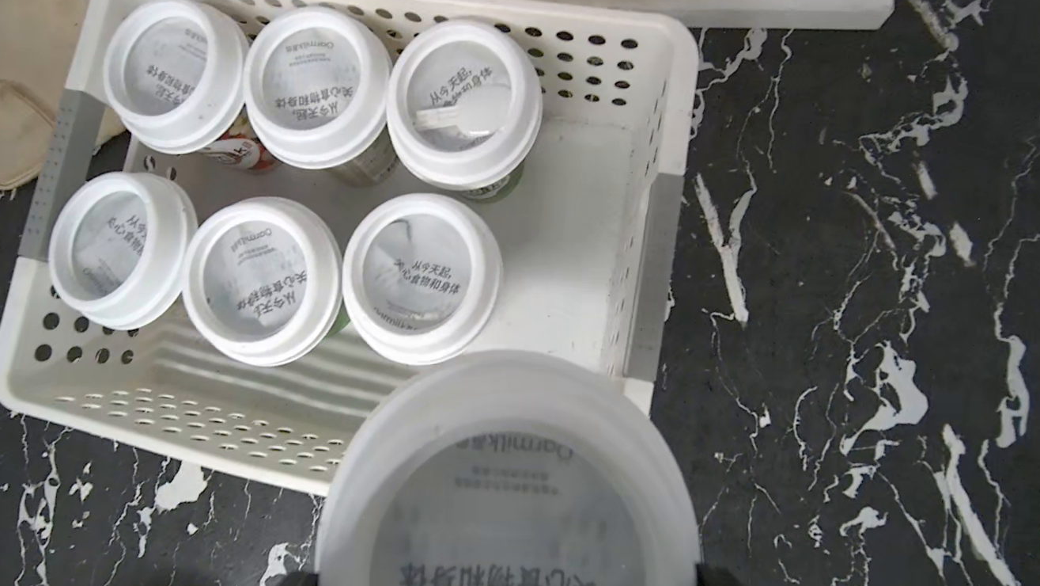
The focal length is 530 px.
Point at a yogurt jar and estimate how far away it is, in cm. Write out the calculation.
Location: (465, 90)
Opposite edges: (390, 80), (537, 133)
Span in pixels = √((537 − 390)² + (133 − 80)²) = 156 px
Actual span ≈ 7.0 cm
Depth = focal length × actual span / span in pixels = 530 × 7.0 / 156 = 23.8 cm
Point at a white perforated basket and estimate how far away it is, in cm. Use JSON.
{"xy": [607, 209], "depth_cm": 30.1}
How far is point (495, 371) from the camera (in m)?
0.087
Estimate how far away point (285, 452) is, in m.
0.250
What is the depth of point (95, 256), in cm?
25.5
